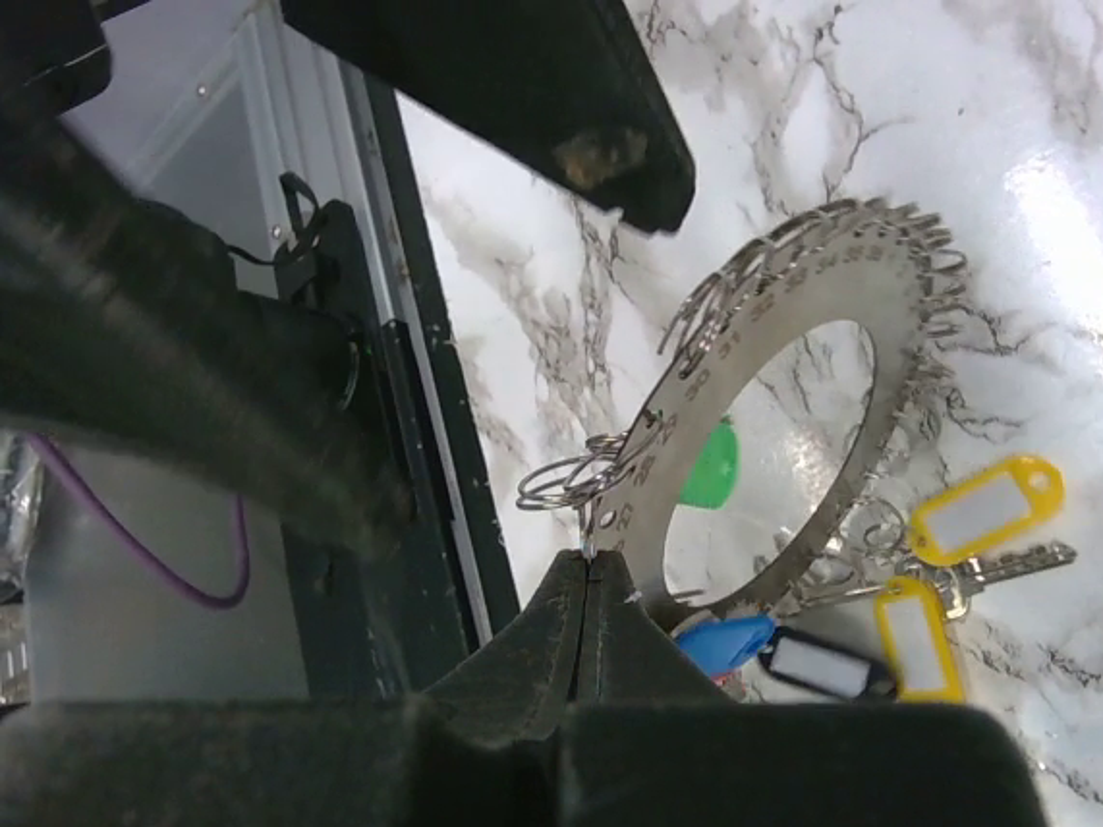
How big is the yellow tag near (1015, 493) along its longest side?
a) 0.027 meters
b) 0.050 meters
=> b
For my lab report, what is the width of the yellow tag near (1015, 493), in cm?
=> 2.2 centimeters
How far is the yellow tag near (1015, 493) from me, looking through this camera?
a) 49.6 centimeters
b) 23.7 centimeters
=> b
